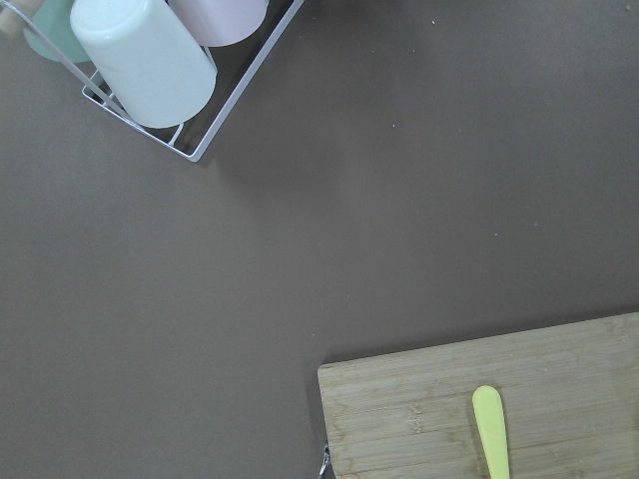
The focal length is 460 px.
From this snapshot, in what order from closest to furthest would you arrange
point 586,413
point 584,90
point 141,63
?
point 141,63
point 586,413
point 584,90

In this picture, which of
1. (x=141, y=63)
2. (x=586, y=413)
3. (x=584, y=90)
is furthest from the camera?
(x=584, y=90)

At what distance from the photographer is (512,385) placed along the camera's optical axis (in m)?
0.369

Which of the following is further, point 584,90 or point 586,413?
point 584,90

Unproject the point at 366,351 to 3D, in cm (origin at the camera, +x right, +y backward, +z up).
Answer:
(4.0, -39.7, -9.4)

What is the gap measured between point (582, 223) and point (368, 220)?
18.5cm

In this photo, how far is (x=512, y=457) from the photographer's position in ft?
1.182

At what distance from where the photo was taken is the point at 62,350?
41.7cm

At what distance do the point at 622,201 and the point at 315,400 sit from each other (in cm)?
31.8

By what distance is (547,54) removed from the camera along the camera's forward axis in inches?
16.95

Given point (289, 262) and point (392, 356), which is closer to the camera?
point (392, 356)

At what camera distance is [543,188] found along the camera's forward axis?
0.410 metres

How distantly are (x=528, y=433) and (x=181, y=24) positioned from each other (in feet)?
1.308

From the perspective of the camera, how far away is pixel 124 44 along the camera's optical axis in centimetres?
28.8

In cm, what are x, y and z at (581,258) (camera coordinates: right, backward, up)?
(22.4, -39.8, -1.4)

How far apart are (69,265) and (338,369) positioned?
0.871 ft

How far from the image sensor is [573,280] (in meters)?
0.395

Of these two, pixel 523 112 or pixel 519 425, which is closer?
pixel 519 425

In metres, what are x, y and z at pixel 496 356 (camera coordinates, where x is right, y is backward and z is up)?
(0.142, -0.373, -0.092)

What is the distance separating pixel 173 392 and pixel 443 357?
23.2 centimetres

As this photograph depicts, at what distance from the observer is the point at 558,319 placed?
391 millimetres

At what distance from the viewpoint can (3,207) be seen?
0.444 metres

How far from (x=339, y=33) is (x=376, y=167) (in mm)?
140
